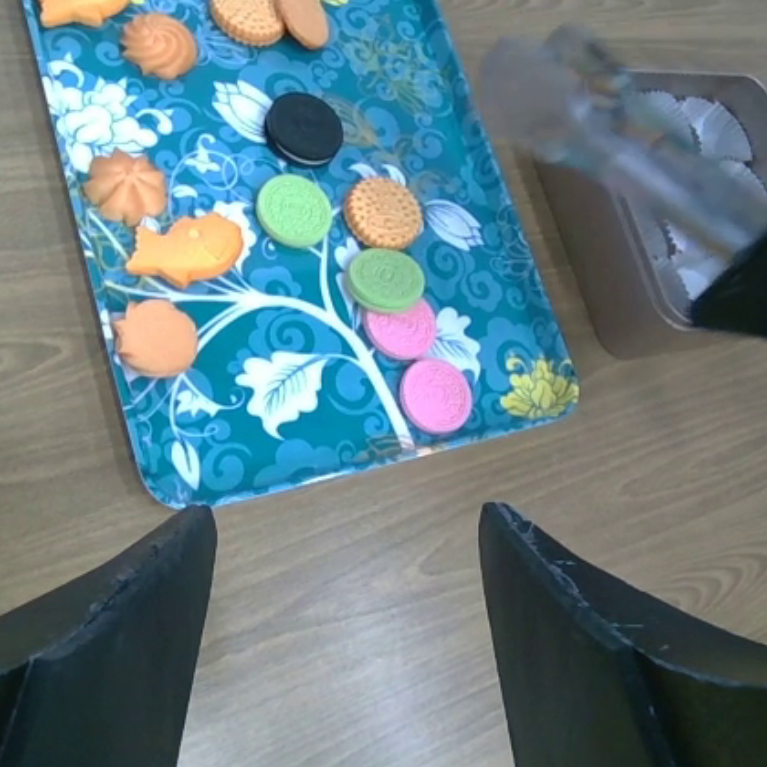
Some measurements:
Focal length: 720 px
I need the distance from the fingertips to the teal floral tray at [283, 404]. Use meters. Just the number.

0.233

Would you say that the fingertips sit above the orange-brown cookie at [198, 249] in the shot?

no

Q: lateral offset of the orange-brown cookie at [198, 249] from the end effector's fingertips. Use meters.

left: 0.078

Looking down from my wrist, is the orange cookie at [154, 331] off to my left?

yes

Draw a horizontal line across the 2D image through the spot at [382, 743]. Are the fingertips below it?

no

